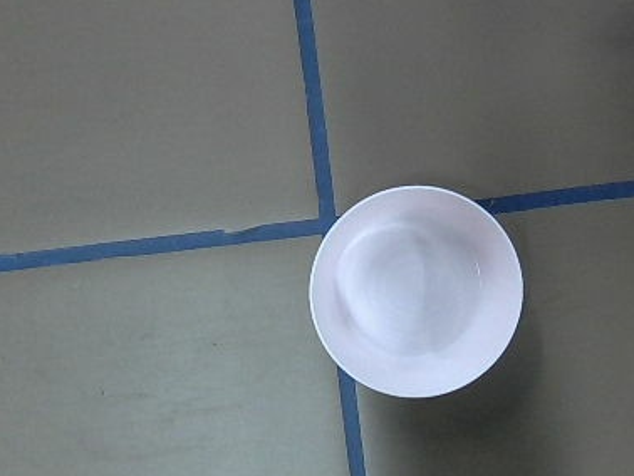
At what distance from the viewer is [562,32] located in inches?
18.41

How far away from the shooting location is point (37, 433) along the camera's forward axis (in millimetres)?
493

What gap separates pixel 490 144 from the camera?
472mm

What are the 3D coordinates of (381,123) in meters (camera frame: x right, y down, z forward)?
(0.039, -0.069, 0.476)

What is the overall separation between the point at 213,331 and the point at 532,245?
0.668ft

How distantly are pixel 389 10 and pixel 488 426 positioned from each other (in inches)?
10.27

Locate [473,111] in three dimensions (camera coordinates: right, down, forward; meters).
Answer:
(0.095, -0.076, 0.472)

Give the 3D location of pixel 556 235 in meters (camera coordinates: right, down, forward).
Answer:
(0.146, -0.002, 0.470)

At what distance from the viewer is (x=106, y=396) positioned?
489 millimetres

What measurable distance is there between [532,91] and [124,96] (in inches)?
9.63

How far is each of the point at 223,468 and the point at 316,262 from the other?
0.503 feet

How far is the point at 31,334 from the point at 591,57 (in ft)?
1.25

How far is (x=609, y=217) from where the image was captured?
467mm

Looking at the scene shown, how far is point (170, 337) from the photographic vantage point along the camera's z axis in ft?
1.60

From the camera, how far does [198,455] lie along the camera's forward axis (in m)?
0.49

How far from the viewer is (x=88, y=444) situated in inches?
19.32

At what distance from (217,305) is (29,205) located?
128 mm

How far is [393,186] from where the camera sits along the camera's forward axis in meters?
0.48
